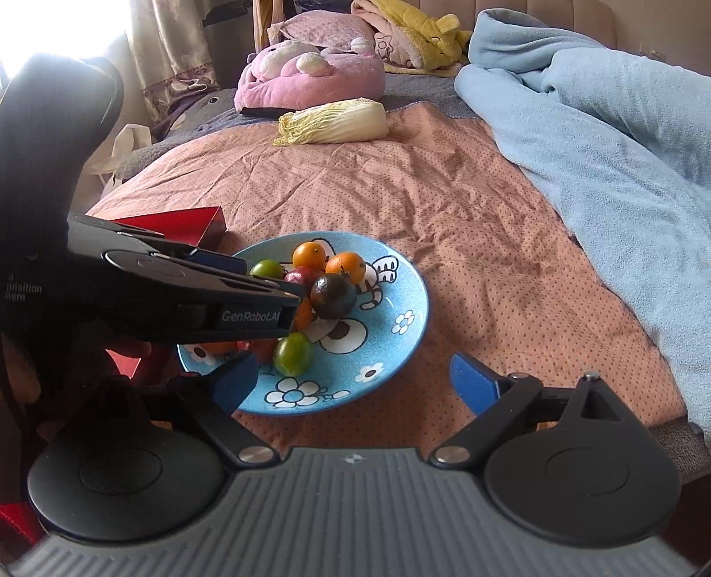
Operator: point x=452, y=276 vs point x=562, y=124, which is further away
Robot: point x=562, y=124
Operator: point x=564, y=239 vs point x=500, y=187, which is further away
Robot: point x=500, y=187
Operator: point x=484, y=278 vs point x=263, y=124, which is further away
Robot: point x=263, y=124
Operator: Report the depth value at point x=370, y=179. Give it in m.
Robot: around 0.430 m
Operator: Distance between point x=452, y=276 and point x=564, y=239 please
Give it in m.
Robot: around 0.152 m
Operator: Distance of point x=370, y=179 relative to point x=500, y=187? Give it in m.
Robot: around 0.179 m
